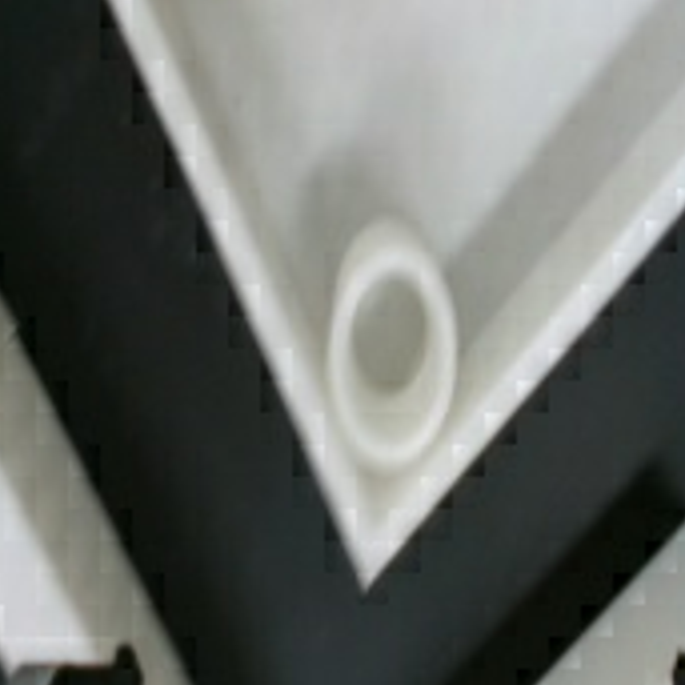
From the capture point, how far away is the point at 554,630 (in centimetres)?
20.6

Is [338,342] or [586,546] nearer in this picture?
[338,342]

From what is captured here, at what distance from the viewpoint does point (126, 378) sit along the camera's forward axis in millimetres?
194

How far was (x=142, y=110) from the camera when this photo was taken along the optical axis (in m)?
0.182

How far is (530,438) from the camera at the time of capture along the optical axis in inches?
7.74

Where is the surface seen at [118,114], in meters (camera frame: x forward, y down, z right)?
(0.182, -0.036, -0.063)

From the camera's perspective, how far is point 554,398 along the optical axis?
0.195 meters

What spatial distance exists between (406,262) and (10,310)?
117mm

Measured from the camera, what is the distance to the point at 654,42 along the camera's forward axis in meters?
0.178

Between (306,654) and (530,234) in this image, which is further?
(306,654)

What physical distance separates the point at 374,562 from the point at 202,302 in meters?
0.067

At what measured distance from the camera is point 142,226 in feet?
0.614

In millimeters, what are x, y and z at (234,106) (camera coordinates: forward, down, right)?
(180, -37, -30)

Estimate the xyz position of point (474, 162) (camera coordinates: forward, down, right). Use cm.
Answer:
(18.3, -2.9, 3.8)

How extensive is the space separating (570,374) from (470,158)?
0.050 meters

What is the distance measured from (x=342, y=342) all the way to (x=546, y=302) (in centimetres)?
5.6

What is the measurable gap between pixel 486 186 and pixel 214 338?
85 millimetres

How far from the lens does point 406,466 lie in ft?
0.581

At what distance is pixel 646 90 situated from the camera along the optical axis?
0.180 metres

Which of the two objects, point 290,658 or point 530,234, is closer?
point 530,234

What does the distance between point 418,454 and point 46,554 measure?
0.334 ft
